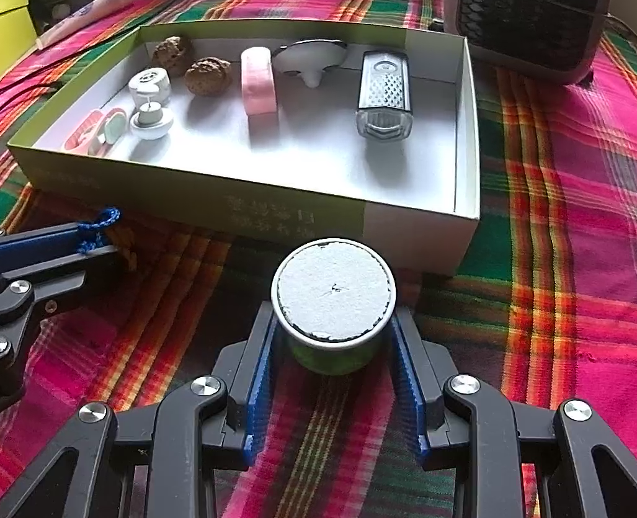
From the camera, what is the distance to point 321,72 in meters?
0.210

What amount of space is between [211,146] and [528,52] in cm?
21.3

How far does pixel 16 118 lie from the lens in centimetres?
24.5

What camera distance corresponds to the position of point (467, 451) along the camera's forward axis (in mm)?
66

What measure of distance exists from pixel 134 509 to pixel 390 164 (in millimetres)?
181

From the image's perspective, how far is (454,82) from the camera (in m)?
0.213

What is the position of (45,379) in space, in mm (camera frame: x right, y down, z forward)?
(-113, 54, 123)

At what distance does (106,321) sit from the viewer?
0.457 feet

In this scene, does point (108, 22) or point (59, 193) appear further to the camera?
point (108, 22)

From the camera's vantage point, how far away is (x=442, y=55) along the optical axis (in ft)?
0.655

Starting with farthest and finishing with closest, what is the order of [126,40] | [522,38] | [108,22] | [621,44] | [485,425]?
[108,22]
[621,44]
[126,40]
[522,38]
[485,425]

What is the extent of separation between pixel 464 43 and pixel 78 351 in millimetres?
250

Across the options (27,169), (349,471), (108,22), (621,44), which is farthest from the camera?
(108,22)

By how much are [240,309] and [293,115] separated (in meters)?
0.117

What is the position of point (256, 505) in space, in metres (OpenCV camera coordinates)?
(-0.020, 0.079, 0.102)

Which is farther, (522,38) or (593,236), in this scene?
(522,38)

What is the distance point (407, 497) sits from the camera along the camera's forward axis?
10.1cm

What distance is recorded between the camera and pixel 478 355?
124 millimetres

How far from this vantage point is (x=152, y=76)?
20.8cm

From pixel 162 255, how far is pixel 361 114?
11.2 cm

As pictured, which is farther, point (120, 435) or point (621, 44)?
point (621, 44)

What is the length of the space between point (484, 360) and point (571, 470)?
72 millimetres

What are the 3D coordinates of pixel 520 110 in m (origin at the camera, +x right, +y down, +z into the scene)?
(0.125, -0.089, 0.199)
